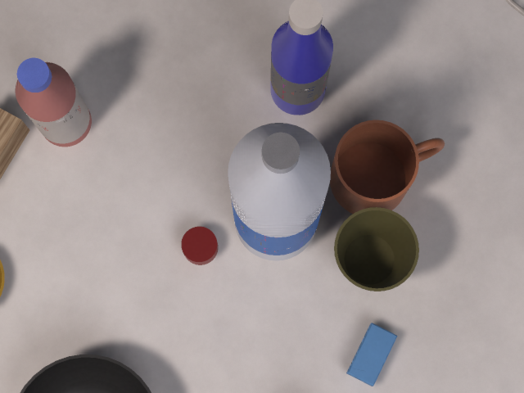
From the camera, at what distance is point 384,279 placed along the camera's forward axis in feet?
3.79

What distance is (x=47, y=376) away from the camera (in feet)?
3.60

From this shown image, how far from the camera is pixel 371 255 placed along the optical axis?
3.801 ft

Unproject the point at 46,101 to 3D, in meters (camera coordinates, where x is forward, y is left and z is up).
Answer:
(1.050, 0.206, 0.091)

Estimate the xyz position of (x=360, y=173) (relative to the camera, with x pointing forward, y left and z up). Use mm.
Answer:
(1176, -105, 25)

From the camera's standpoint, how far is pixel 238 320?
1.15 meters

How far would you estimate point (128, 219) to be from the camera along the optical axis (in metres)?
1.17

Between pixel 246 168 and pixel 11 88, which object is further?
pixel 11 88

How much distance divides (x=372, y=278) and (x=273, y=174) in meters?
0.31

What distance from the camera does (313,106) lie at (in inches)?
46.38

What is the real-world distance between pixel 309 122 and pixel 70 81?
0.879 feet

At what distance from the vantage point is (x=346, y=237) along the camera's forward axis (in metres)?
1.13

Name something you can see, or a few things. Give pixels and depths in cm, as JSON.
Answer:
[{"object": "bottle", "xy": [300, 59], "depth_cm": 103.4}, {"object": "cylinder", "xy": [199, 246], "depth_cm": 114.2}]

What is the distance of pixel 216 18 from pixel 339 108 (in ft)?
0.55

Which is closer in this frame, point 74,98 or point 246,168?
point 246,168

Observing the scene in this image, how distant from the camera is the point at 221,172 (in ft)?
3.87

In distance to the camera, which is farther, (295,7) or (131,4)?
(131,4)

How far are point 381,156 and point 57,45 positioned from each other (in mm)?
375
